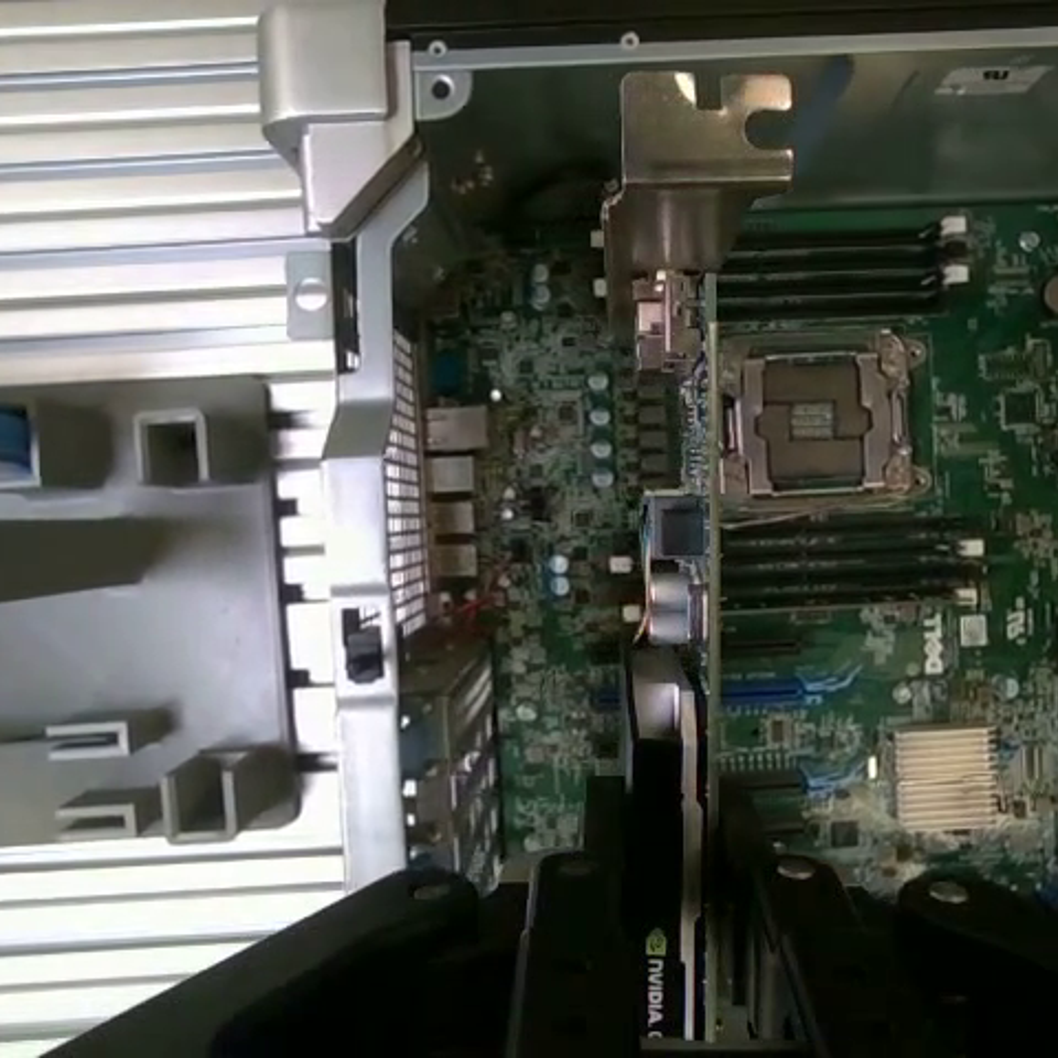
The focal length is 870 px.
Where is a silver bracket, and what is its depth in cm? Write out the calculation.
Location: (695, 175)
Edges: (691, 359), (700, 108)
Apparent size = √((700 - 691)² + (359 - 108)²) = 251 px
True size ≈ 4.1 cm
Depth = focal length × true size / apparent size = 870 × 4.1 / 251 = 14.2 cm
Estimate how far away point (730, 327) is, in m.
0.37
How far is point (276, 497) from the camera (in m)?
0.40
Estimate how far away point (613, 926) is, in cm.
10.1
